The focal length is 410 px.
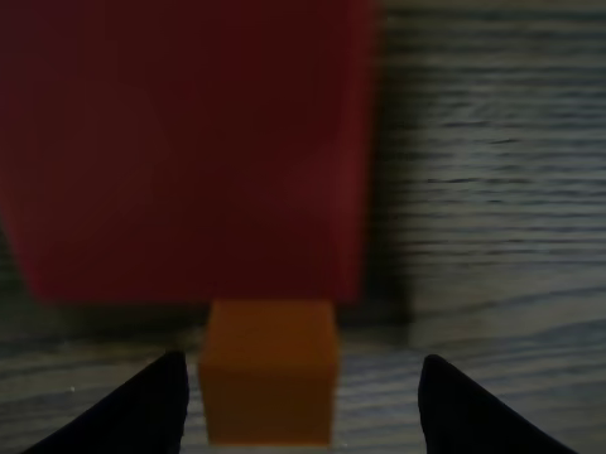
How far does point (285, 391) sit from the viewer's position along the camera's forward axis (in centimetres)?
7.7

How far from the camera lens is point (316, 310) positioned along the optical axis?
86mm

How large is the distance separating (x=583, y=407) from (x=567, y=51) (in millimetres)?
102

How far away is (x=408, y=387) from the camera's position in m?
0.11

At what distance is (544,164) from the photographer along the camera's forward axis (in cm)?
8.2

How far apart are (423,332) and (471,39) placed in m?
0.07

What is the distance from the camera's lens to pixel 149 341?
10.4cm

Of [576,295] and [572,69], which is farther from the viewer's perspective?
[576,295]

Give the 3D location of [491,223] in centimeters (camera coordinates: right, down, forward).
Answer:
(4.1, -0.1, 8.9)

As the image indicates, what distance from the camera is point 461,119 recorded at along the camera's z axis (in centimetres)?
7.7

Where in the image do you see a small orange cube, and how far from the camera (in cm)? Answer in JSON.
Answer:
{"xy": [269, 370], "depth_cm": 7.5}

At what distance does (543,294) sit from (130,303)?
9.9cm

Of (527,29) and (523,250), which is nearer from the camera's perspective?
(527,29)

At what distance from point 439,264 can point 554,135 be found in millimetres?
35

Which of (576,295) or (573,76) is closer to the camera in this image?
(573,76)

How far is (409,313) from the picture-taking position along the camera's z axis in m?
0.10

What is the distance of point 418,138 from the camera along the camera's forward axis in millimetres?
79

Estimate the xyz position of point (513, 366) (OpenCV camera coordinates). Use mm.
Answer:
(57, 38, 110)

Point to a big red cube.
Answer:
(176, 139)
